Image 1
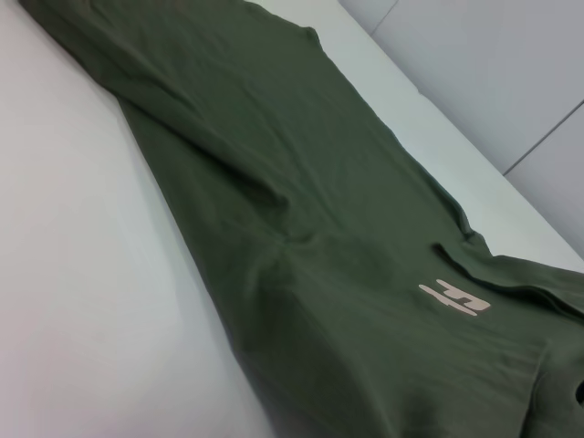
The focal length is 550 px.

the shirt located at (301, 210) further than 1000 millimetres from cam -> No.
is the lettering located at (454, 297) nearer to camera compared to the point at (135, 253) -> No.
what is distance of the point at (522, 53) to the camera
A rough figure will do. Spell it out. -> Nine hundred seventy-seven millimetres.
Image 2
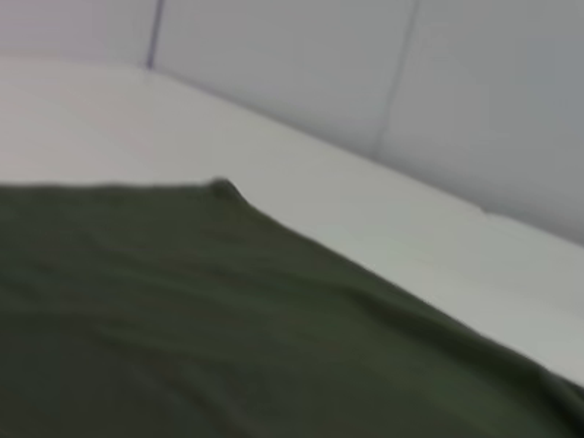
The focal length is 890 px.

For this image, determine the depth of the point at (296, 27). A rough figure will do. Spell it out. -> One thousand one hundred sixty-seven millimetres.
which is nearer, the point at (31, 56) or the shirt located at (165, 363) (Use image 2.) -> The shirt located at (165, 363).
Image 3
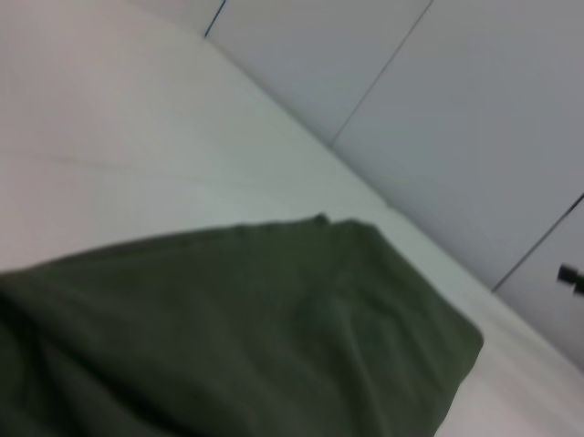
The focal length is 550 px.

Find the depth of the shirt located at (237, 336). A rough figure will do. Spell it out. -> Three hundred sixty millimetres.
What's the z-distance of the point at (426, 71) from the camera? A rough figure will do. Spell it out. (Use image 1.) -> One thousand eighty-one millimetres.
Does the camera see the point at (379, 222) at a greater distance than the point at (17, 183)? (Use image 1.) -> Yes.
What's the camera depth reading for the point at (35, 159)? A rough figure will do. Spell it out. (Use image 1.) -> Three hundred eight millimetres.
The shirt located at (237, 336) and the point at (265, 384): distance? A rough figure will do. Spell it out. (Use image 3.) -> Forty-one millimetres.
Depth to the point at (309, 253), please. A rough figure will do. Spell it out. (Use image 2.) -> Six hundred eighty-six millimetres.
